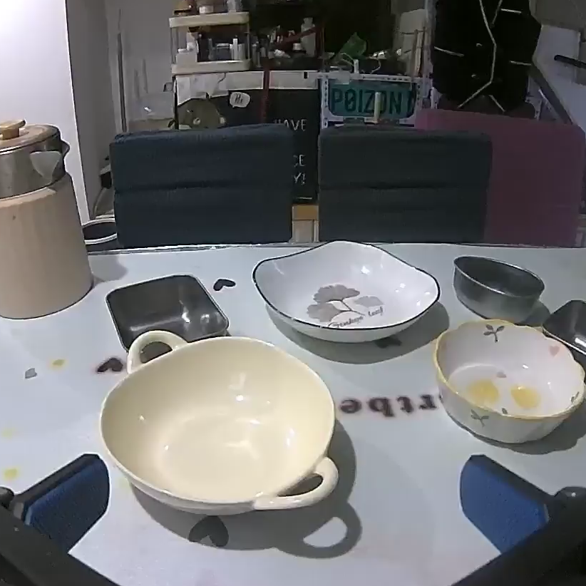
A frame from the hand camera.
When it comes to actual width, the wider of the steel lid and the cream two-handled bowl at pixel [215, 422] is the cream two-handled bowl.
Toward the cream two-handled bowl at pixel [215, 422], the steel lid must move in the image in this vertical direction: down.
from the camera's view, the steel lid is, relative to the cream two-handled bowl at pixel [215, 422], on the left.
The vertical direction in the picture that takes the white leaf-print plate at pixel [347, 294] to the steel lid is up.
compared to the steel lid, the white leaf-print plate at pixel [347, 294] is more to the right in this shot.
